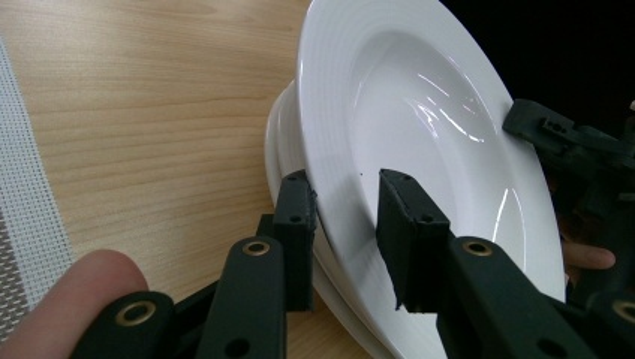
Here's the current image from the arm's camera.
Do you think the spot at pixel [153, 207] or the spot at pixel [613, 151] is closer to the camera?
The spot at pixel [153, 207].
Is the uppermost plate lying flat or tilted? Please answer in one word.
Tilted
Tell me the distance from the viewpoint to the plate @ [420, 112].
Roughly 0.206 m.
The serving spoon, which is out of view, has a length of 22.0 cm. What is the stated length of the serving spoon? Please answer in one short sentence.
The serving spoon is 22.0 cm long.
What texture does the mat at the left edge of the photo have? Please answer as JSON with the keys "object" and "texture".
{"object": "mat", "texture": "woven"}
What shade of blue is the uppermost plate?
It is white, not blue.
Measure the plate @ [420, 112] to the spot at pixel [149, 225], straight line.
Roughly 0.165 m.
